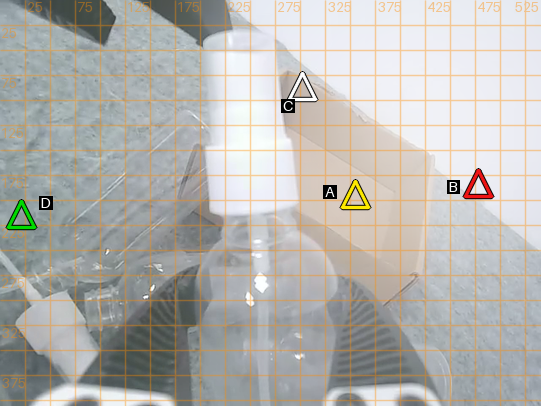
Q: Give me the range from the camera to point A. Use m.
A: 0.342 m
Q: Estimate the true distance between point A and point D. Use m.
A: 0.249 m
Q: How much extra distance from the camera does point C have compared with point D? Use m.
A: 0.131 m
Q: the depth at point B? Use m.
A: 0.423 m
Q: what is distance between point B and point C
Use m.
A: 0.232 m
